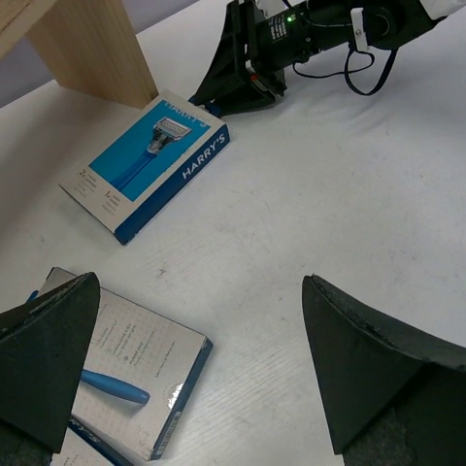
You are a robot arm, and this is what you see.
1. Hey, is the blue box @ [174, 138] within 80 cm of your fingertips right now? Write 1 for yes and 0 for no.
1
